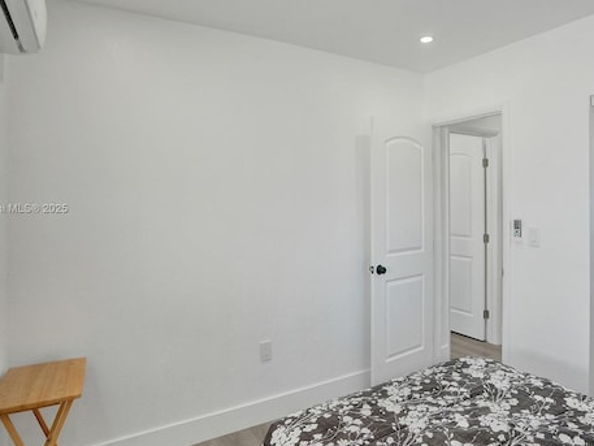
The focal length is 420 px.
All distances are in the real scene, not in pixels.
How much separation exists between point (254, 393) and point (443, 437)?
5.06 ft

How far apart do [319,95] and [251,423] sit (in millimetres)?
2280

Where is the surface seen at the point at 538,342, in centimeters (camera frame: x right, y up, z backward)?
(158, -78, -267)

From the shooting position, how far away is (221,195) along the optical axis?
104 inches

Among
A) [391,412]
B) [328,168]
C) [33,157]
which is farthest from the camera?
[328,168]

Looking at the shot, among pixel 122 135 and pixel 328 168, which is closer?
pixel 122 135

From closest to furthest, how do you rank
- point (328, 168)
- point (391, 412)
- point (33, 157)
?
point (391, 412) < point (33, 157) < point (328, 168)

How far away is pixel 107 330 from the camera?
2.36 metres

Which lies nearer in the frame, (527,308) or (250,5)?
(250,5)

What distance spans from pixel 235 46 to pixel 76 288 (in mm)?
1709

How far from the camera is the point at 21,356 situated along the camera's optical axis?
7.14 ft

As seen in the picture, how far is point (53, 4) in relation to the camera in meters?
2.19

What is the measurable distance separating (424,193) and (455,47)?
1.10 m

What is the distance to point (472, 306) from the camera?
429 centimetres

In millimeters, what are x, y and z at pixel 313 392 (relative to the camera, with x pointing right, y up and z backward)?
(125, -1197, -3008)

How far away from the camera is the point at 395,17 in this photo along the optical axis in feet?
7.89

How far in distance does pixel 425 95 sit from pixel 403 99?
25 centimetres

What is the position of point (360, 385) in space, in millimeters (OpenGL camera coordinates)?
(492, -1239, -3218)

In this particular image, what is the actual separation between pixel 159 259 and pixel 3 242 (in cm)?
74

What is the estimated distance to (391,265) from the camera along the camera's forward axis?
10.3ft

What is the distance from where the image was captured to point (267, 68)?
9.12ft

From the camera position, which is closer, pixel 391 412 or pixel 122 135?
pixel 391 412

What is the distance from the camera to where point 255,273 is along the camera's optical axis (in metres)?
2.78
